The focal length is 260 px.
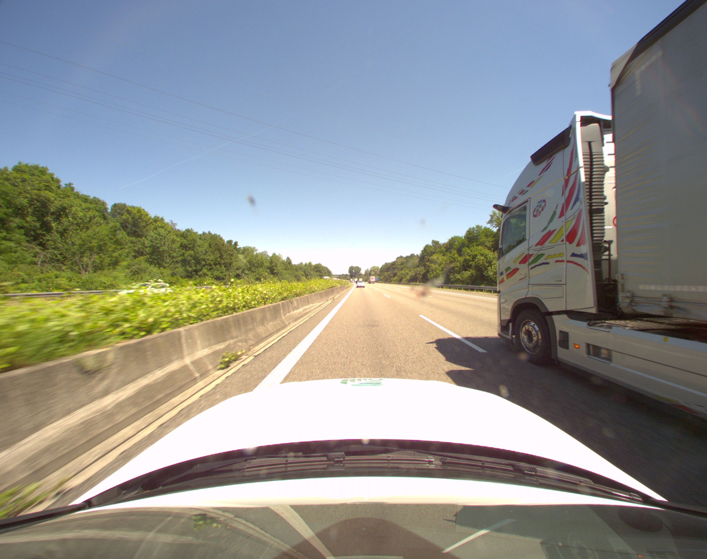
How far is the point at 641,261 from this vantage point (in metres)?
2.87

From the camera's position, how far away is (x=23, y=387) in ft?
7.11

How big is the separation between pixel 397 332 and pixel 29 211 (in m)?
68.8

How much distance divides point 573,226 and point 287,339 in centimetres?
637

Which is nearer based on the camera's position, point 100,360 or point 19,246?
point 100,360

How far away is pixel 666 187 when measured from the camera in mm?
2845

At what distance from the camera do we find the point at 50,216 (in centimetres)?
4891

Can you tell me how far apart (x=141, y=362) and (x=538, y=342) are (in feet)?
19.6

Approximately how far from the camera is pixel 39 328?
241cm

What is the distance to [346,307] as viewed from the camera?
50.8 feet

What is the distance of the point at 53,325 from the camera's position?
258 cm

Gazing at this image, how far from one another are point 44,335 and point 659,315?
609 centimetres

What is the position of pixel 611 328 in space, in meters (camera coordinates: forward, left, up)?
(3.18, -3.04, -0.60)

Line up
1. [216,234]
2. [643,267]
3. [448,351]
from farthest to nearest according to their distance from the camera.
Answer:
[216,234] → [448,351] → [643,267]

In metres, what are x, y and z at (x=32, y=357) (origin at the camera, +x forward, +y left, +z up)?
(2.36, 2.92, -0.70)

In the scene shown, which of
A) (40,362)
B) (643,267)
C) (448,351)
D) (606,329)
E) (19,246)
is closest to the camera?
(40,362)

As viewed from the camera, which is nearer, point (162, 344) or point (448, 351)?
point (162, 344)

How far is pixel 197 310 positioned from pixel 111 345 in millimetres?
1703

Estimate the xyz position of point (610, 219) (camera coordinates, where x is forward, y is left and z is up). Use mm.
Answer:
(3215, -3069, 706)

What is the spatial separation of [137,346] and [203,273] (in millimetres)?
48217

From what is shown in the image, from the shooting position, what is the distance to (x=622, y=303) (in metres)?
3.07

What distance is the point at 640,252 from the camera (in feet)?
9.48
